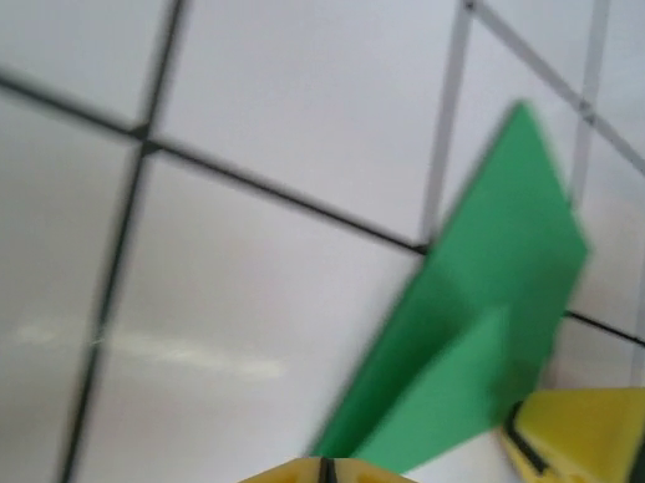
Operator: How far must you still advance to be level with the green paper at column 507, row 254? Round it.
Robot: 12 cm.
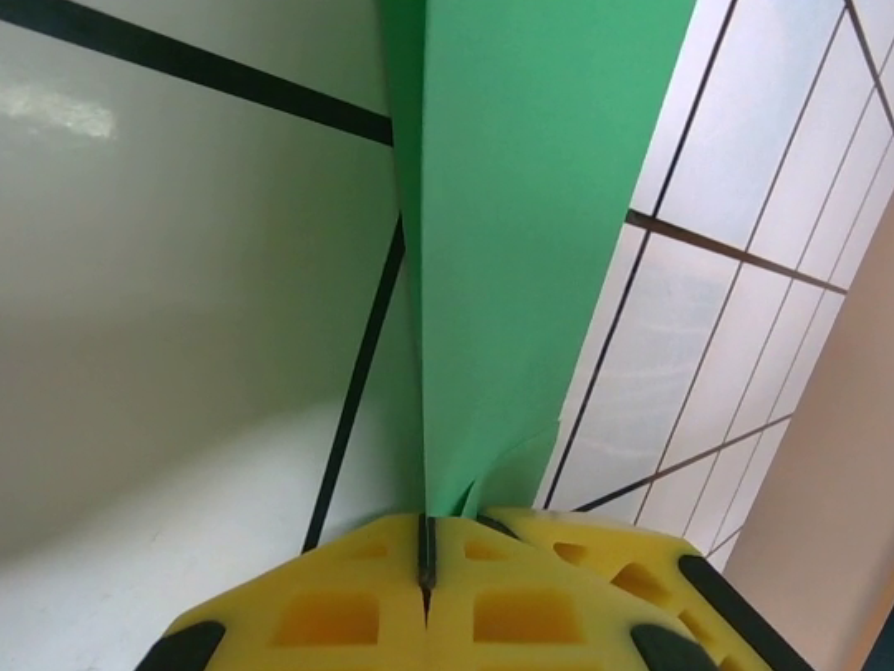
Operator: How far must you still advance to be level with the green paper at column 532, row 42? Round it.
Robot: 5 cm.
